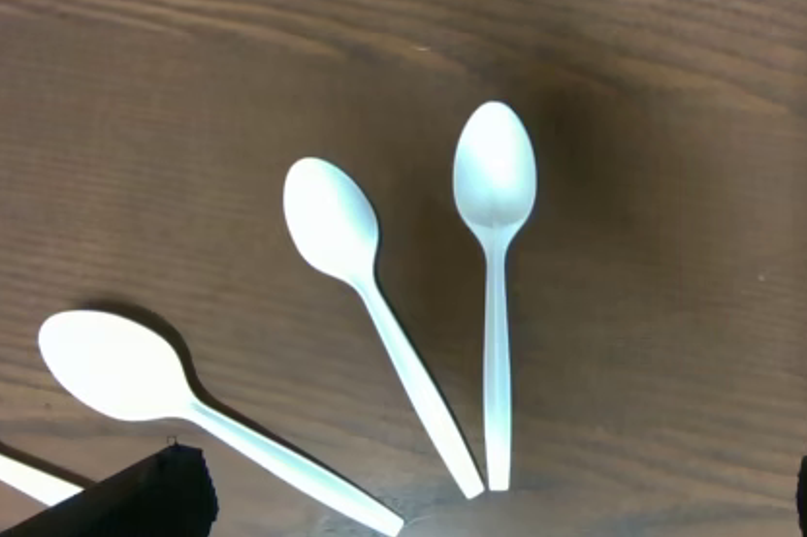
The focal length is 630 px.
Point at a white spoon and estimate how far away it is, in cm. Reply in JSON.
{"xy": [495, 161], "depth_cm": 28.5}
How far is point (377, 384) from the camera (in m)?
0.270
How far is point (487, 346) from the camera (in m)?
0.275
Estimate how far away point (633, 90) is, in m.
0.306
